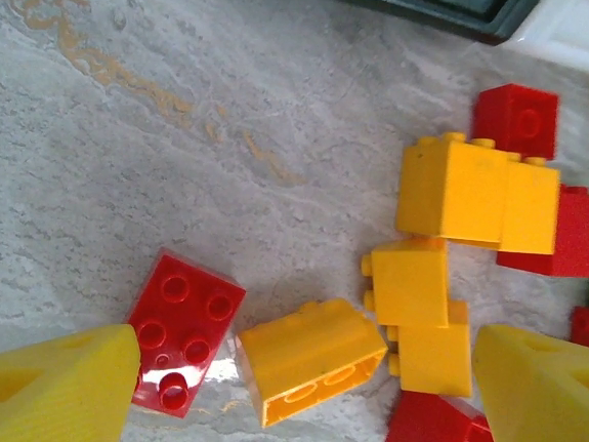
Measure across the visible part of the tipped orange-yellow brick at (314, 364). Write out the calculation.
Physical span ≈ 3.8 cm
Opposite edges: (292, 312), (329, 398)
Span in pixels = √((329 - 292)² + (398 - 312)²) = 94 px
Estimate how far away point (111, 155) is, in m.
0.14
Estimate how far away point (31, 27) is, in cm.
13.4
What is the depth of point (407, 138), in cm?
18.8
